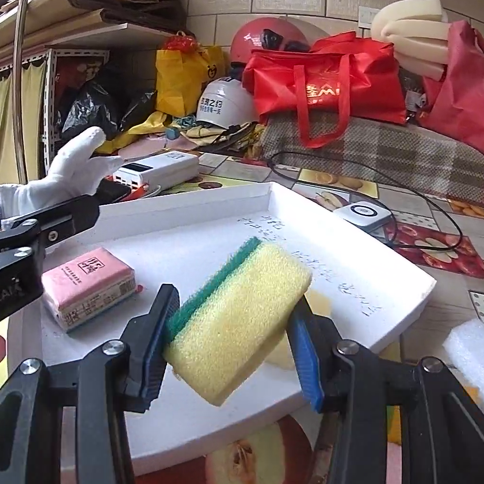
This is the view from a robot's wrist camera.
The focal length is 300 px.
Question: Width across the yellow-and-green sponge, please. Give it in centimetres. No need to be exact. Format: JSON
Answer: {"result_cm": 3}

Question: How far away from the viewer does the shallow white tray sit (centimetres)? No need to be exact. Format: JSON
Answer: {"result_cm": 22}

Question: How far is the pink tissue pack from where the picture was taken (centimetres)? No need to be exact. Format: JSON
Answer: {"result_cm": 19}

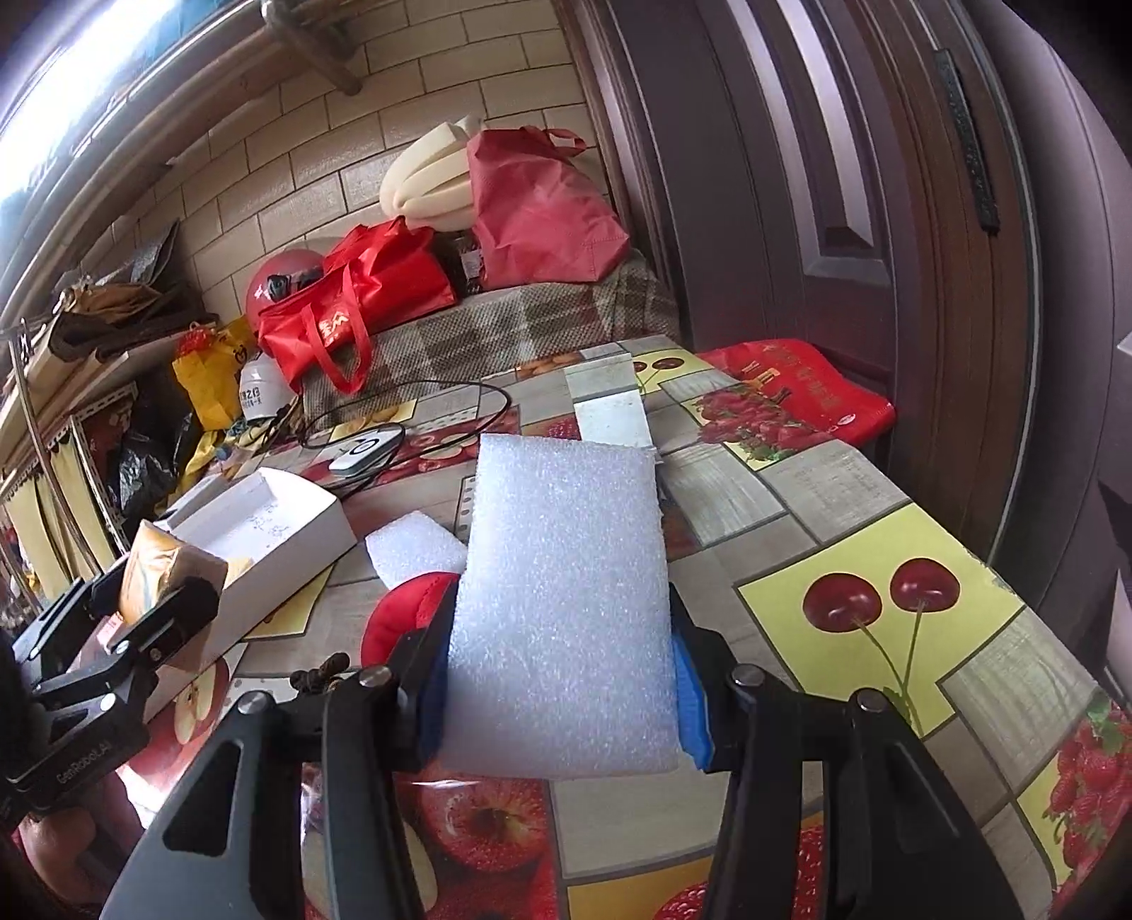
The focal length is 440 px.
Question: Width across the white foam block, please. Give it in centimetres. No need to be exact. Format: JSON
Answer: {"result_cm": 5}

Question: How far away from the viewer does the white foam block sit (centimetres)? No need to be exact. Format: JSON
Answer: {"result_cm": 10}

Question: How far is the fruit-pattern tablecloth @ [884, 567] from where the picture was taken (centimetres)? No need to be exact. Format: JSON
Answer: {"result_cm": 17}

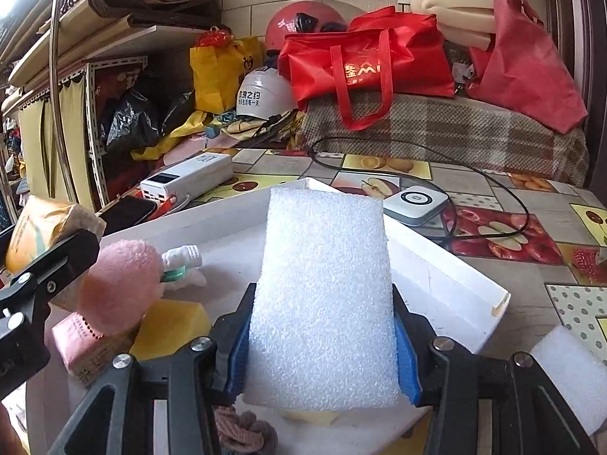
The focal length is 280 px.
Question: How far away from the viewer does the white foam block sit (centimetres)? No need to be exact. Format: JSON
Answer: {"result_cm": 10}

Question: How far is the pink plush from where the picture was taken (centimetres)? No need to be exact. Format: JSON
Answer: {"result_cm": 12}

